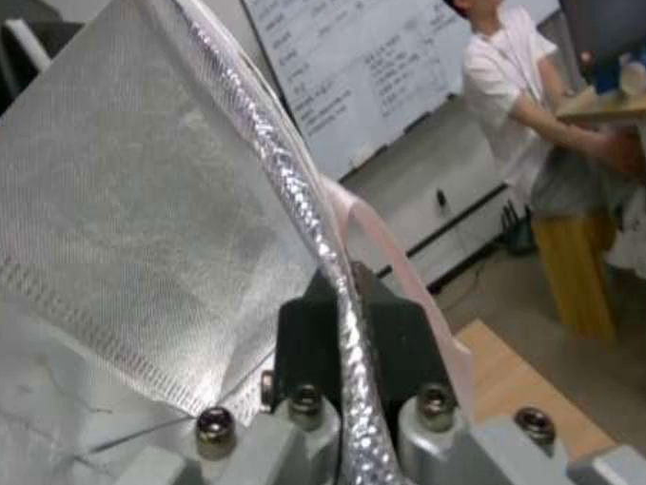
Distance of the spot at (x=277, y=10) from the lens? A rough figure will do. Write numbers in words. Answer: two hundred thirty centimetres
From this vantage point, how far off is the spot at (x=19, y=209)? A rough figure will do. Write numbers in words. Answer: seventeen centimetres
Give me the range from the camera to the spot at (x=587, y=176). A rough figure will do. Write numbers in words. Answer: one hundred sixty-five centimetres
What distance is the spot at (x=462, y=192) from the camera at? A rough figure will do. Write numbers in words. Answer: two hundred eighty-four centimetres
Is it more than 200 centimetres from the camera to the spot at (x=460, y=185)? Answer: yes
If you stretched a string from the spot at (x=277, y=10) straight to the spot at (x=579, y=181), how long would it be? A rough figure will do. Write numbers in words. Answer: one hundred forty-six centimetres
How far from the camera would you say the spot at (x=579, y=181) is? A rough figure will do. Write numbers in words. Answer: one hundred sixty-six centimetres
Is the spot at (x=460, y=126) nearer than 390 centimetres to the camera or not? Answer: yes
